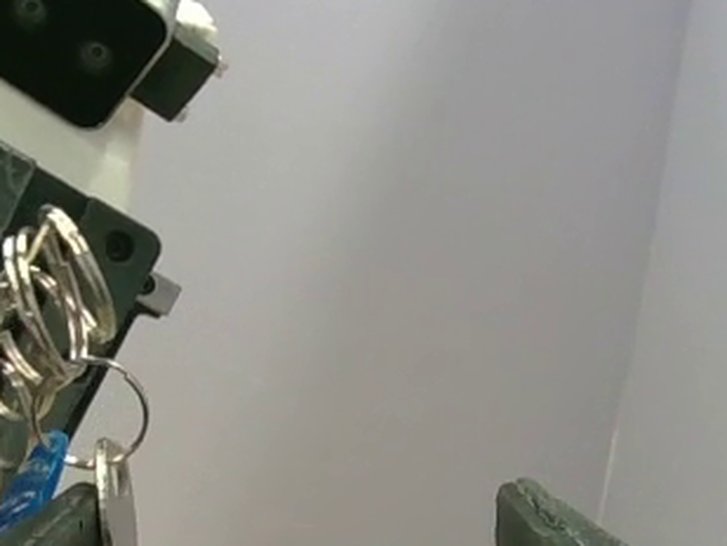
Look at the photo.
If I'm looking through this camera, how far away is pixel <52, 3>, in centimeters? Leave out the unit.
22.4
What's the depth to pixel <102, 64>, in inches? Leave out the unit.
9.2
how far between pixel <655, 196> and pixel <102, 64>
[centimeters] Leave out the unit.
75.7
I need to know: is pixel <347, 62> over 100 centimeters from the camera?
No
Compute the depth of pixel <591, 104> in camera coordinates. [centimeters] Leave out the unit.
86.9
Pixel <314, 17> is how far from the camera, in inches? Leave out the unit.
30.9
